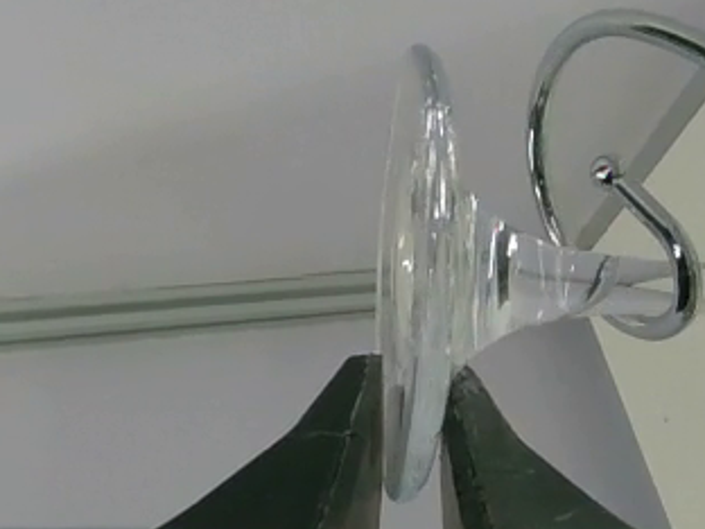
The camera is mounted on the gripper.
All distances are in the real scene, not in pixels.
1. What's the distance between the spot at 3,7 and the spot at 111,59? No need to be exact.
65 millimetres
2. Need the farther of the spot at 1,491 and the spot at 111,59 from the camera.
the spot at 1,491
3. So is the spot at 466,116 further from the camera than 1000 millimetres, would you say?
no
